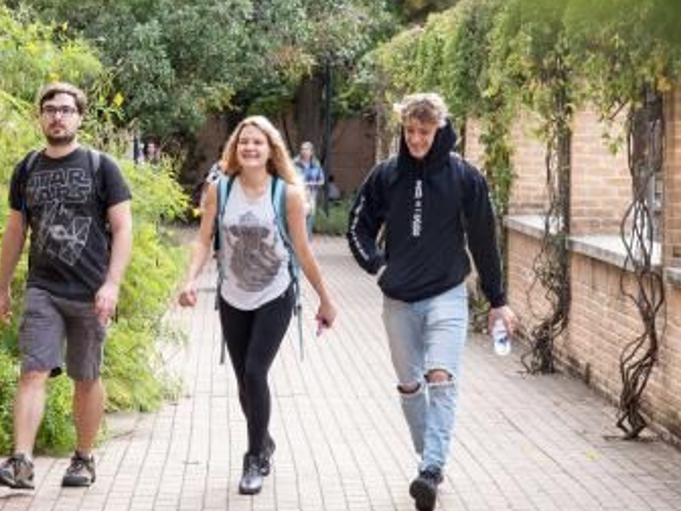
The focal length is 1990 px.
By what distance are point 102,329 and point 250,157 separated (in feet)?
3.36

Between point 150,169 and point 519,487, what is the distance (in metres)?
4.40

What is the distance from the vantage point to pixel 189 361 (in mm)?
15616

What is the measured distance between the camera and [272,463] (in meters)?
10.1

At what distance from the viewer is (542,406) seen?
12.9m

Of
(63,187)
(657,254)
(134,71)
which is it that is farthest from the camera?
(134,71)

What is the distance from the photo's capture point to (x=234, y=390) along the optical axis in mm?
13551

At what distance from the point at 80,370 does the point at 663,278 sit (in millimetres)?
4326

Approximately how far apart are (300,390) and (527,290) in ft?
13.4

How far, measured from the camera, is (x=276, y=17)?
26.0m

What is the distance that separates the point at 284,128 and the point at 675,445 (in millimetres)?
30451

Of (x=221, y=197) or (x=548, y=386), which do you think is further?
(x=548, y=386)

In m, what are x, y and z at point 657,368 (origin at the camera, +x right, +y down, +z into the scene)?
(1.90, 0.67, 11.94)

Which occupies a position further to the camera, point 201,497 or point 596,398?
point 596,398

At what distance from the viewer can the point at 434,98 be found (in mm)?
8661

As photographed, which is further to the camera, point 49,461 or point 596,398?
point 596,398

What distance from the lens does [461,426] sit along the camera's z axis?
11.7m

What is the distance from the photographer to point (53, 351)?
8704 mm

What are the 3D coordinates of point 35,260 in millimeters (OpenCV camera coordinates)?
(-1355, 23, 8794)

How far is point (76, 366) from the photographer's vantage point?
884 centimetres

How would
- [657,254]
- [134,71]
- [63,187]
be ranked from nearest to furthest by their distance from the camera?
[63,187]
[657,254]
[134,71]

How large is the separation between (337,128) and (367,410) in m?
32.5

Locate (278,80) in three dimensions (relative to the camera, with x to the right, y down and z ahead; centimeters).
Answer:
(-95, -270, 3057)
